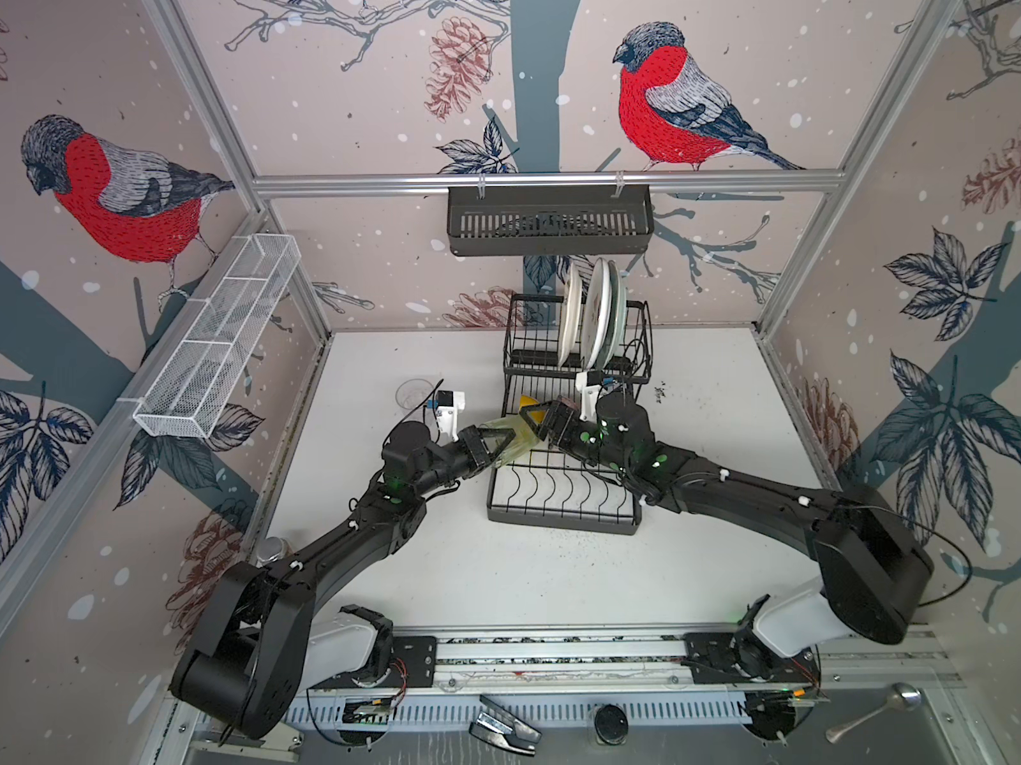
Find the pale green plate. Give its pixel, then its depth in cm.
(618, 295), 75.5 cm
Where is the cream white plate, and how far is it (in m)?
(570, 315), 0.764 m
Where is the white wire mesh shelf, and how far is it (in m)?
(225, 327), 0.811 m
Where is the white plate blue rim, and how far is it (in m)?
(596, 333), 0.757 m
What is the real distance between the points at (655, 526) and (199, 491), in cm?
83.0
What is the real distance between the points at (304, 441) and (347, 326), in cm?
36.4
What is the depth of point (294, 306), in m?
1.158
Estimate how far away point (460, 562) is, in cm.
85.0
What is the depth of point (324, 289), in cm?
118.2
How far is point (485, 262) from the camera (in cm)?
112.9
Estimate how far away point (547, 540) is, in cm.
87.8
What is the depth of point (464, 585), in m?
0.831
